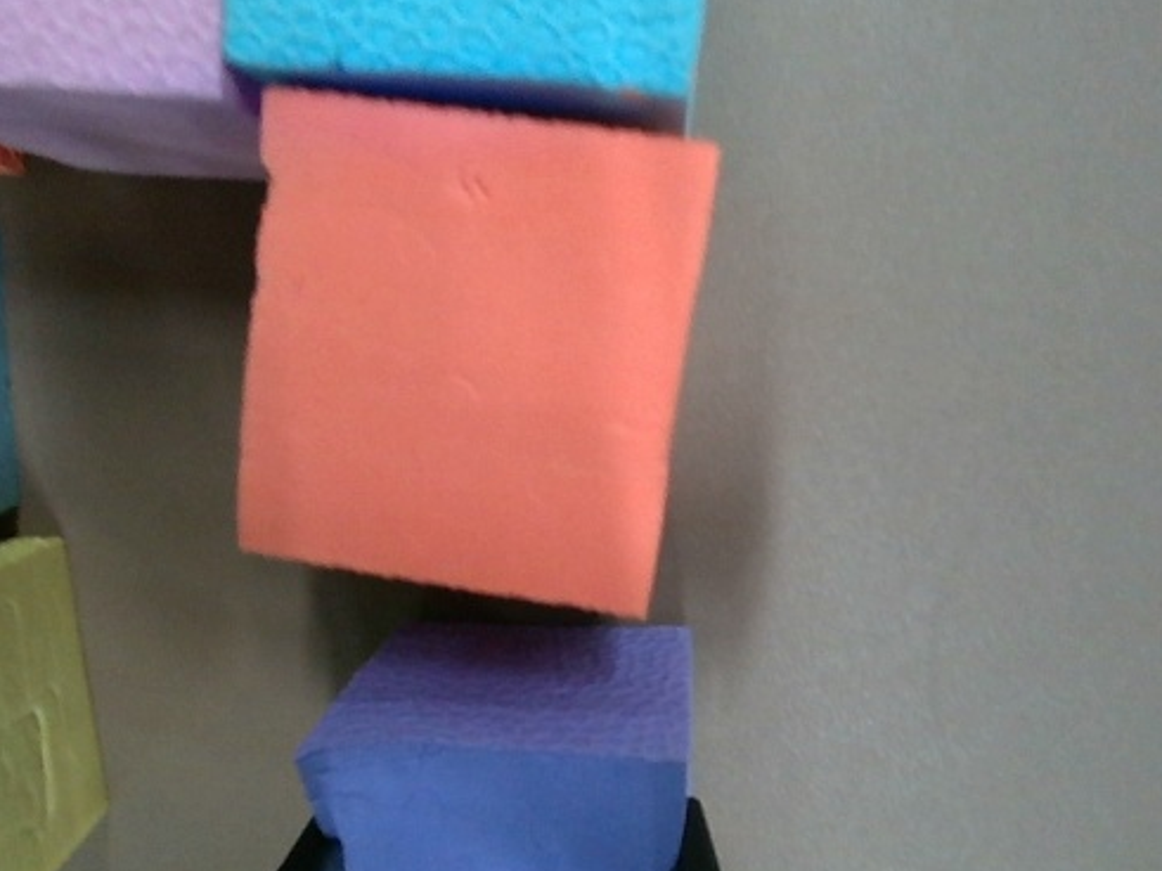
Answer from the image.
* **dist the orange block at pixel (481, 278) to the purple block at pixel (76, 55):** 57mm
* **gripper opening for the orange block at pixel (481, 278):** 56mm
